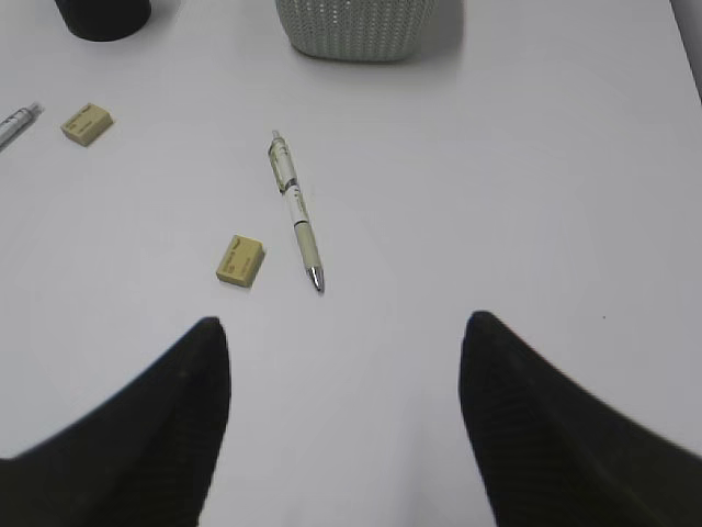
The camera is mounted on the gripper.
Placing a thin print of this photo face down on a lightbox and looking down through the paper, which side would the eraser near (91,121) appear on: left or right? right
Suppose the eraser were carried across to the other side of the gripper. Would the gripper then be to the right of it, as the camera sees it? no
